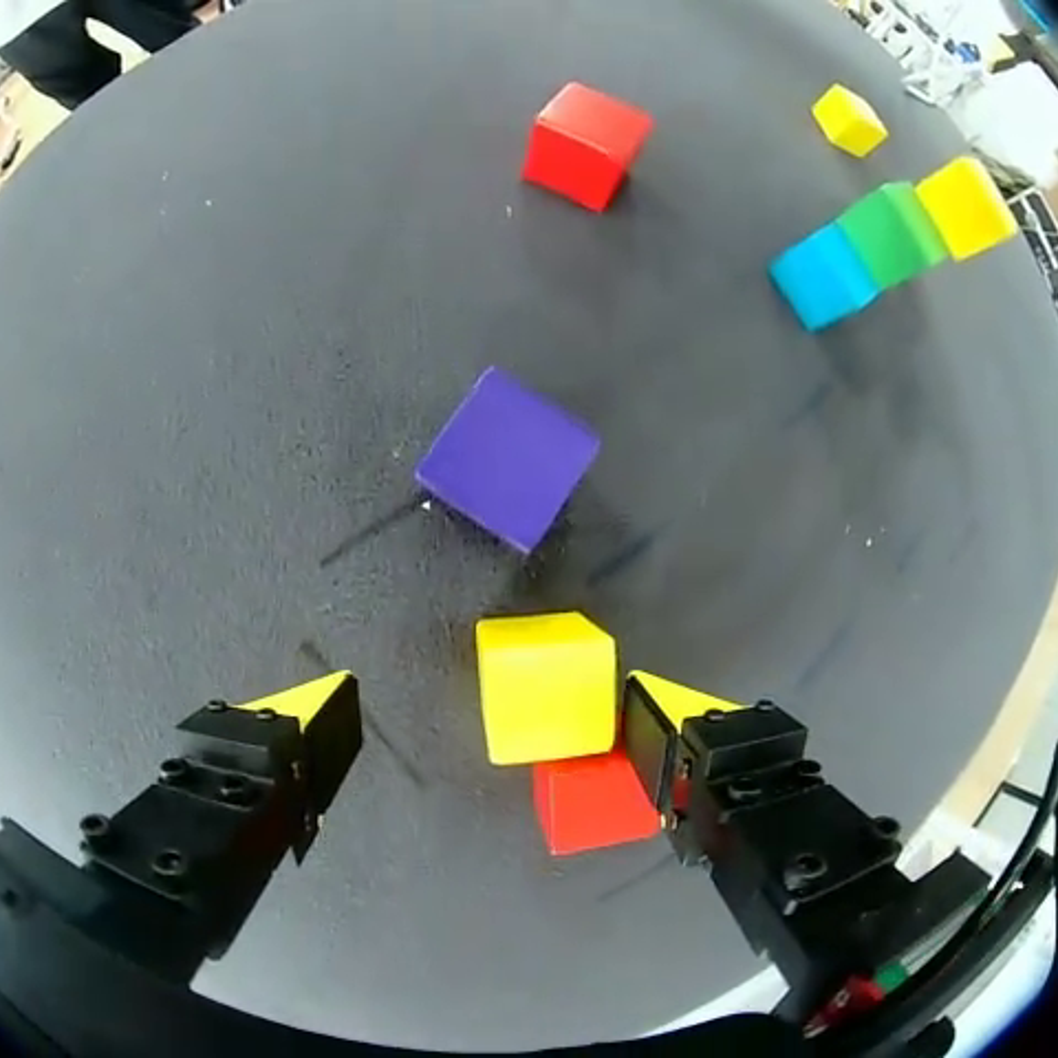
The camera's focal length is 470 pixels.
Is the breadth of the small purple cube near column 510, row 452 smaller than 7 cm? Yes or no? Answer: yes
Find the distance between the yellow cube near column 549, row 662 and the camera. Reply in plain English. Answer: In this image, the depth of the yellow cube near column 549, row 662 is roughly 9.5 cm.
